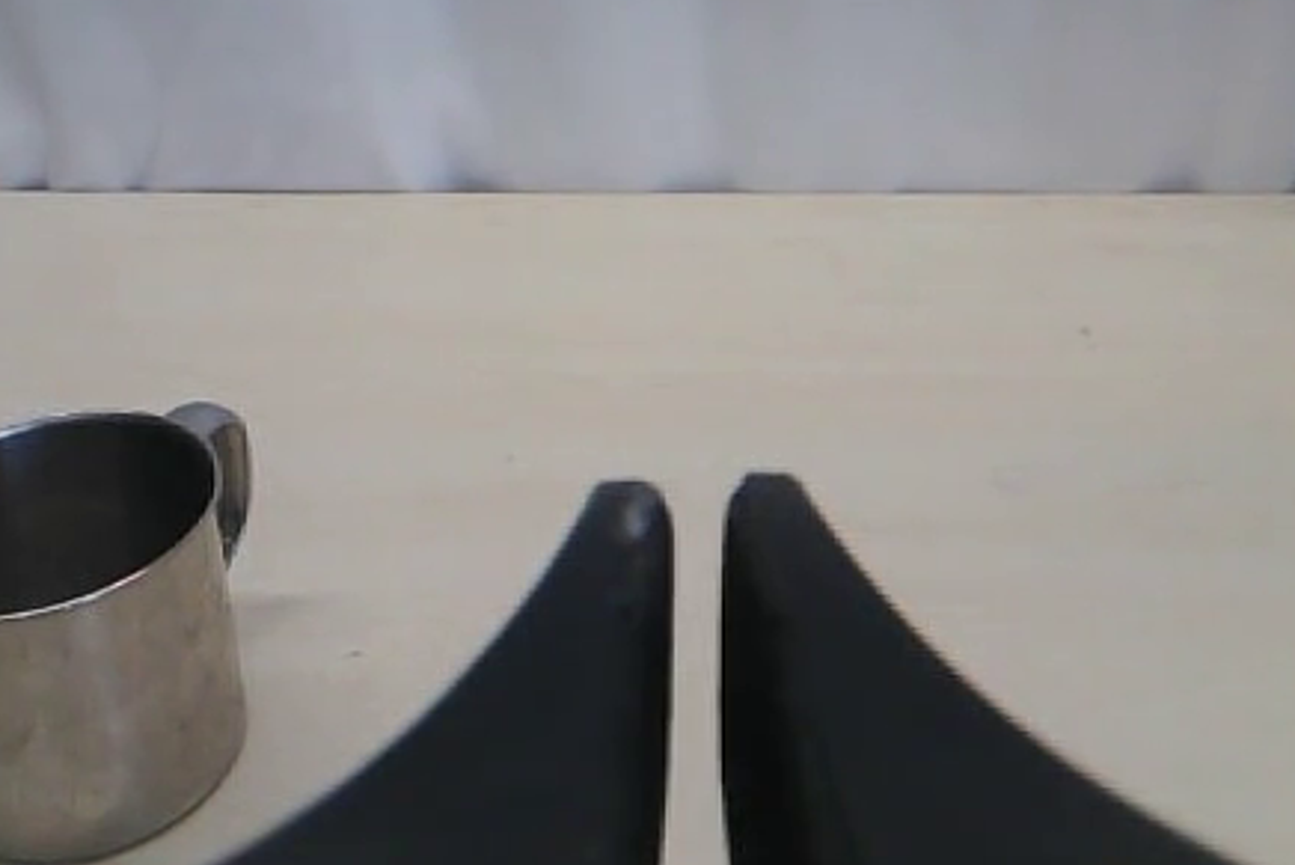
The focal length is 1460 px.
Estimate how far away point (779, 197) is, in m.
0.725
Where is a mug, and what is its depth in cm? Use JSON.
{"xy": [40, 569], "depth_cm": 40.3}
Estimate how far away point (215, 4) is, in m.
0.678
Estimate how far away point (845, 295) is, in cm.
63.3
